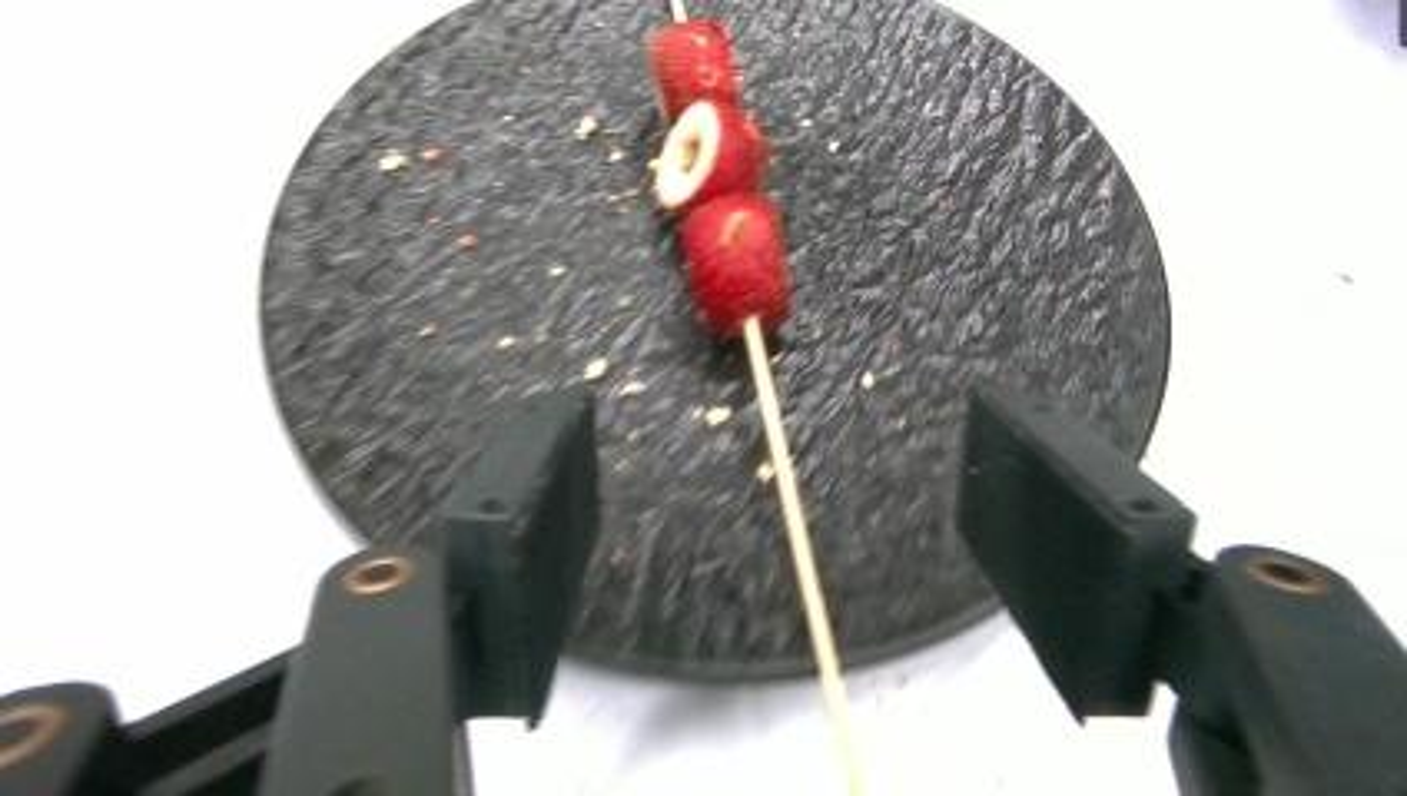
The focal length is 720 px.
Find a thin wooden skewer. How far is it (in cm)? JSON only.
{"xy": [814, 598], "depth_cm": 12.9}
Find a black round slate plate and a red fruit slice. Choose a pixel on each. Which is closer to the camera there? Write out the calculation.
Black round slate plate: at (980, 266), depth ≈ 17.8 cm
Red fruit slice: at (735, 240), depth ≈ 15.5 cm
Compare the depths: 15.5 < 17.8
Closer to the camera: red fruit slice
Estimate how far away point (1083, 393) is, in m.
0.155
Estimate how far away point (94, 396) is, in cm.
16.7
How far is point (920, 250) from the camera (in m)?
0.182
